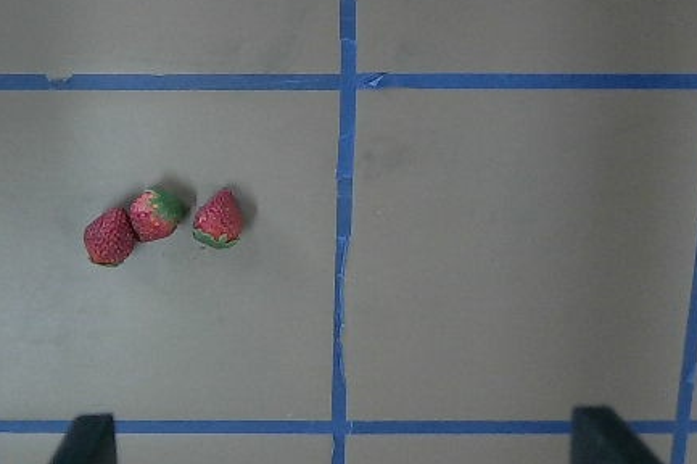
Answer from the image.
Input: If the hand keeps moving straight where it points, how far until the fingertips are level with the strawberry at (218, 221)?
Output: 299 millimeters
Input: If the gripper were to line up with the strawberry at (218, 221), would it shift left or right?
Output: left
